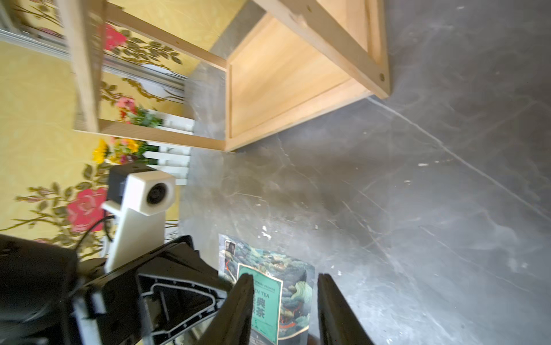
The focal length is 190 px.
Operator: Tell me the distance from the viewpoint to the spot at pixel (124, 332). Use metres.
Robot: 0.161 metres
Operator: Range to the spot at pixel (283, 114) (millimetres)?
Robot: 259 millimetres
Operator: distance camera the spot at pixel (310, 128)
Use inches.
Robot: 10.0 inches
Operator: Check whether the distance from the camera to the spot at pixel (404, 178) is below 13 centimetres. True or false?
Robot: False
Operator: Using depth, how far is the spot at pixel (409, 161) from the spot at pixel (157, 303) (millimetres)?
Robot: 248 millimetres
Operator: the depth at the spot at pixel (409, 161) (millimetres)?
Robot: 170 millimetres
